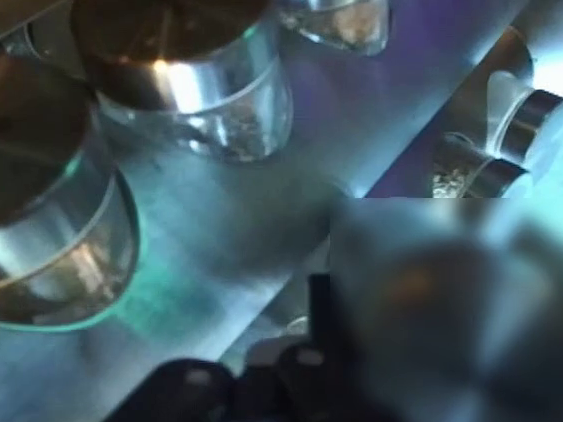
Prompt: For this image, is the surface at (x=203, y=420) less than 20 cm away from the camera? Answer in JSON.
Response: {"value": true}

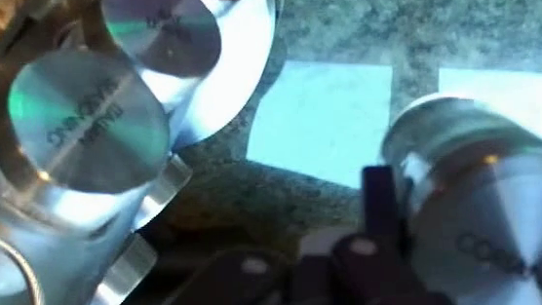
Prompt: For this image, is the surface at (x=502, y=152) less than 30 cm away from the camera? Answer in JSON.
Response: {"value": true}

